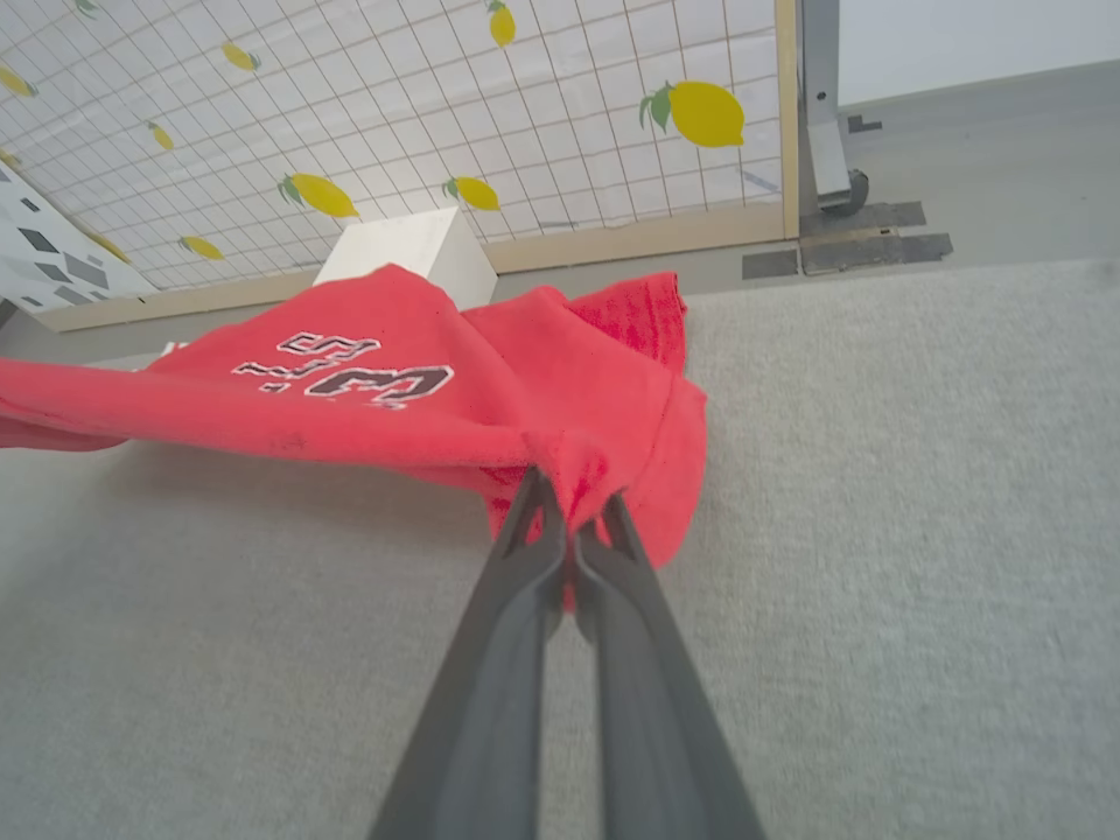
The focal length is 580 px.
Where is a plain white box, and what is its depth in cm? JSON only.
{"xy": [425, 240], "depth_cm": 86.0}
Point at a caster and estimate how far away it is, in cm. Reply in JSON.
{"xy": [851, 205], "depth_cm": 77.9}
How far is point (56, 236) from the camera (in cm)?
114.7
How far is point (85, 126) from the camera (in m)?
0.883
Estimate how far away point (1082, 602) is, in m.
0.176
